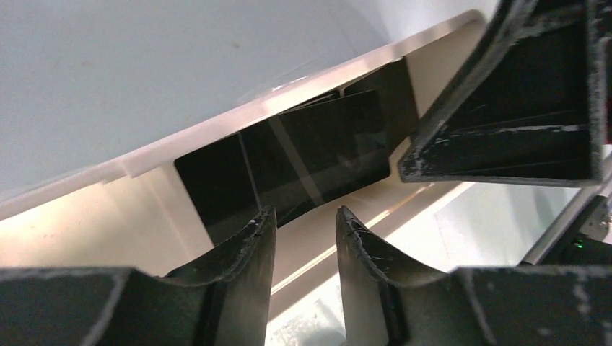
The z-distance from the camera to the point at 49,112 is 139 mm.
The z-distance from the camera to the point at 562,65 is 113 mm.
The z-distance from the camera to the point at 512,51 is 118 mm.
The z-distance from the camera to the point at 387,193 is 199 mm.
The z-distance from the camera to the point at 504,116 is 131 mm.
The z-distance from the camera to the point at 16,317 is 31 mm.
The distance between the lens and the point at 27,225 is 140 mm.
